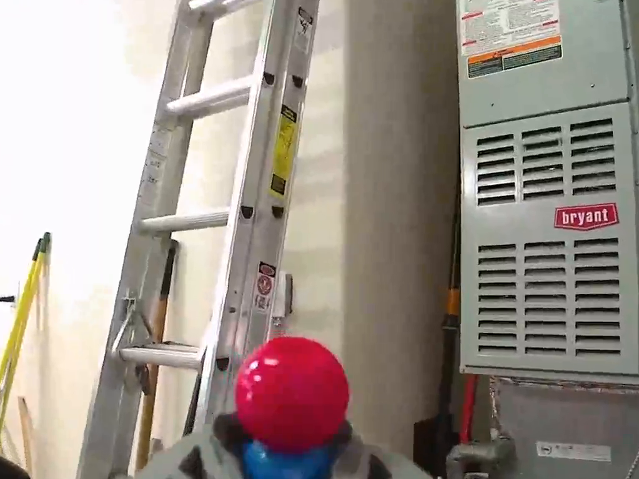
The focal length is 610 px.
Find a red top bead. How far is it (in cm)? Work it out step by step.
Location: (290, 383)
Edge pixels: (292, 336), (292, 453)
Span in pixels = 453 − 336 = 117 px
True span ≈ 2.0 cm
Depth = focal length × true span / span in pixels = 610 × 2.0 / 117 = 10.4 cm
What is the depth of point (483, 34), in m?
1.26
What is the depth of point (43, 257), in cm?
231.1
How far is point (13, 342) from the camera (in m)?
2.24
